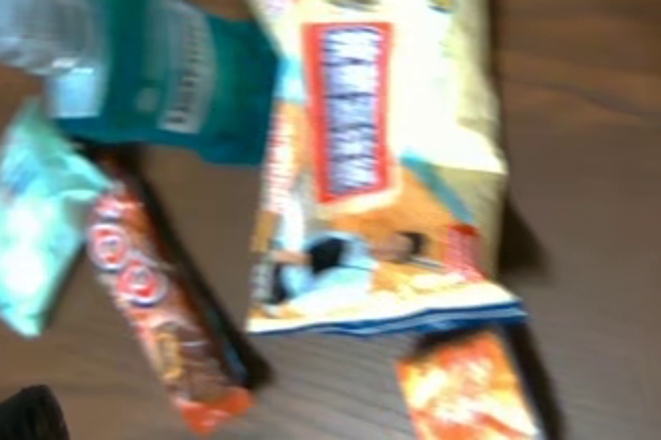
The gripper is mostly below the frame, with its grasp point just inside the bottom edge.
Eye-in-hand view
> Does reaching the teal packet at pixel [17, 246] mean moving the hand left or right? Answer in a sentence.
In this image, the teal packet at pixel [17, 246] sits on the gripper's left.
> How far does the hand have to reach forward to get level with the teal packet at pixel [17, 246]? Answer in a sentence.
The axial distance from the jaws to the teal packet at pixel [17, 246] is 0.263 meters.
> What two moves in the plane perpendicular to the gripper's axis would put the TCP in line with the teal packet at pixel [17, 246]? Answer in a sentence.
Aligning the claw with the teal packet at pixel [17, 246] in the gripper frame takes 0.209 meters to the left and 0.123 meters down.
